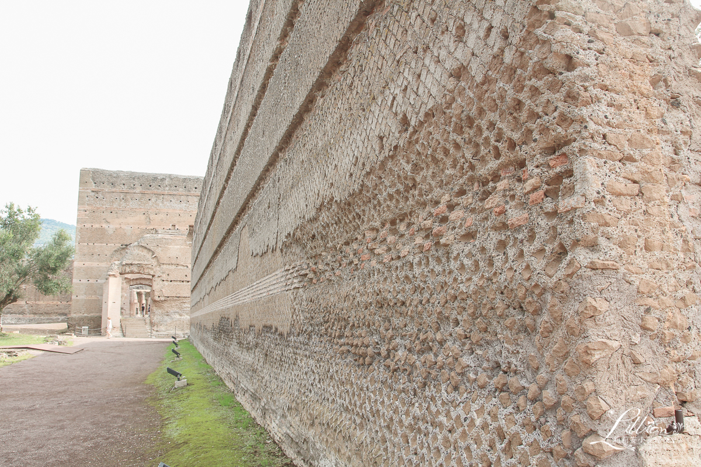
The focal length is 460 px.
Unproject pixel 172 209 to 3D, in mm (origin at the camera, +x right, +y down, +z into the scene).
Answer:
(-11522, -1532, 29484)

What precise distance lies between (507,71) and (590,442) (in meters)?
1.32

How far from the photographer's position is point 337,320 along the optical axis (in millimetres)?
3555

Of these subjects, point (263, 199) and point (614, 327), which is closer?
point (614, 327)

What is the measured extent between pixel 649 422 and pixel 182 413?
664cm

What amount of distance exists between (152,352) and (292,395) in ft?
43.6

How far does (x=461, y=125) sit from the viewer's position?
81.6 inches

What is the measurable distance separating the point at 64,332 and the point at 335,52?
27.8m

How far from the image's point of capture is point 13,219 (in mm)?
22594

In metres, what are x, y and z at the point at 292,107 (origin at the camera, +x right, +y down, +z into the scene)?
(-0.58, -1.27, 4.60)

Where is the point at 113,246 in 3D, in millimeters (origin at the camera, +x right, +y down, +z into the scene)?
(-15059, 836, 28938)

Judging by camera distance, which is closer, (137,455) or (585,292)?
(585,292)

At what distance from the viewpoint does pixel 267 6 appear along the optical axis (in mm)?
6023

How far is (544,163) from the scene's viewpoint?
1.63 meters

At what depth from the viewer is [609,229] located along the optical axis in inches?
57.5

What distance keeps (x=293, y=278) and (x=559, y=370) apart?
3.47 metres

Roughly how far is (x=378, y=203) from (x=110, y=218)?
99.8 ft

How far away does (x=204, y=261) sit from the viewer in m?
15.5

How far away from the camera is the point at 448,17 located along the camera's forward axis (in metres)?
2.11

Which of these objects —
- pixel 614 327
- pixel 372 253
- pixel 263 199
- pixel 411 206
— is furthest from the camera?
pixel 263 199

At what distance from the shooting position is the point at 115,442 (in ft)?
17.9

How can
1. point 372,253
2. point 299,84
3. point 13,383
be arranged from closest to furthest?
point 372,253
point 299,84
point 13,383

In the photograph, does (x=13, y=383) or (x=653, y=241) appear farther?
(x=13, y=383)
